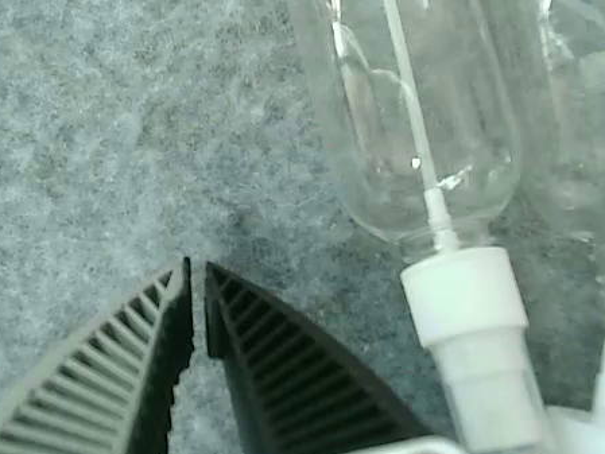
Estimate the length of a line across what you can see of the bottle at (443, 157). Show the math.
Physical size ~ 4.5 cm
Endpoints: (340, 187), (517, 137)
Size in pixels = sqrt((517 - 340)**2 + (187 - 137)**2) = 184 px
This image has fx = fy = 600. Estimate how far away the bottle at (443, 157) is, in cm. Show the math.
Depth = focal length * physical size / size in pixels = 600 * 4.5 / 184 = 14.7 cm
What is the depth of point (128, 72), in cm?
16.7
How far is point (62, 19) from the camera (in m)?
0.174
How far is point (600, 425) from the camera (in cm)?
13.3
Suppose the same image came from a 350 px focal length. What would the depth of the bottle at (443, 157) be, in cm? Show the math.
Depth = focal length * physical size / size in pixels = 350 * 4.5 / 184 = 8.6 cm
